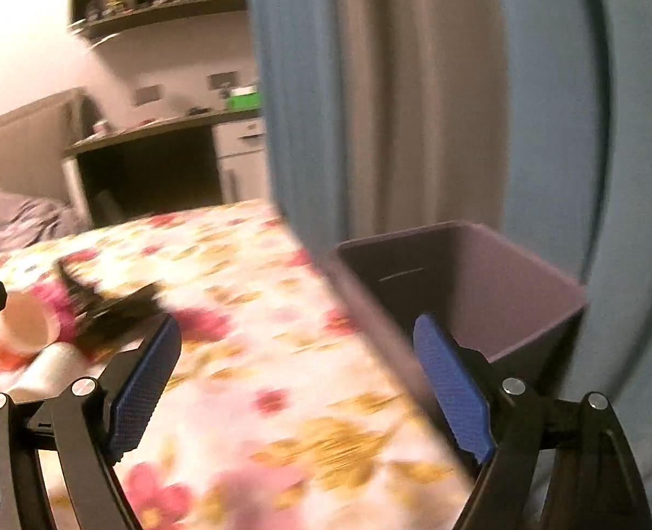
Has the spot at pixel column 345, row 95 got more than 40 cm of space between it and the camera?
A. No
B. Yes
B
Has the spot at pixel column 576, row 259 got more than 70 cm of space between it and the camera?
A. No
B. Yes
A
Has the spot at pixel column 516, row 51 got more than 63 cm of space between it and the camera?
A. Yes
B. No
B
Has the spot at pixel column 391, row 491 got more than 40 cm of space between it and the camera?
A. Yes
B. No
B
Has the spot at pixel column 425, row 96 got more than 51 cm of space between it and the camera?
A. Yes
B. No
B
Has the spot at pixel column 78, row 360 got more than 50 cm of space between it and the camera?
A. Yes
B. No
B
